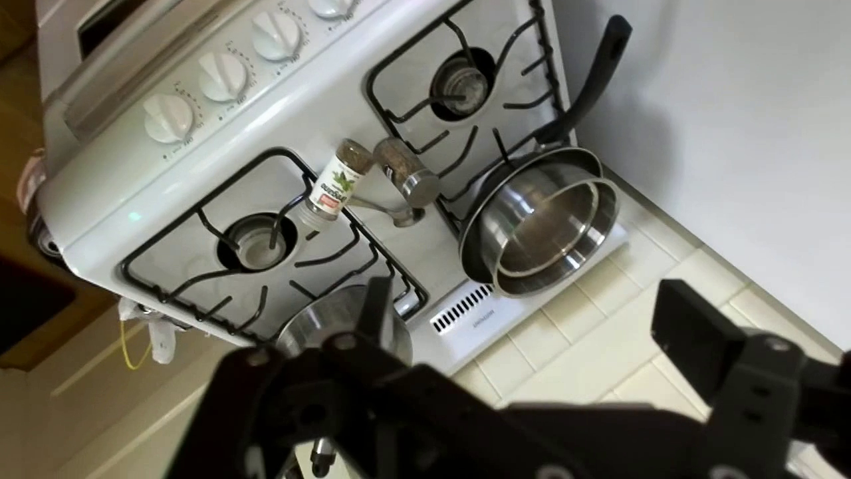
From the lens, the spice bottle near (335, 185) is about 57.5 centimetres away.
The real width of the spice bottle near (335, 185) is roughly 4.4 centimetres.
